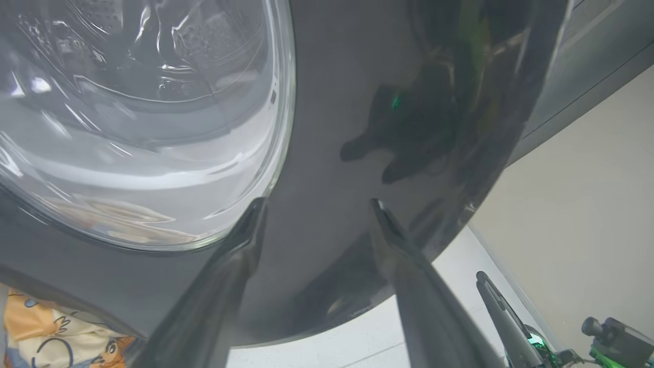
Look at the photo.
From the viewpoint of this photo, the spot at <56, 323> is 9.8 inches away.
The depth at the spot at <54, 329> is 9.6 inches.
Of the pair the spot at <355, 341> and the spot at <114, 354>, the one farther out is the spot at <355, 341>.
The spot at <61, 350> and the spot at <90, 346> sit about 1.1 inches from each other.
The distance between the camera and the spot at <61, 350> comes out to 9.5 inches.
From the lens, the spot at <90, 346> is about 10.5 inches away.
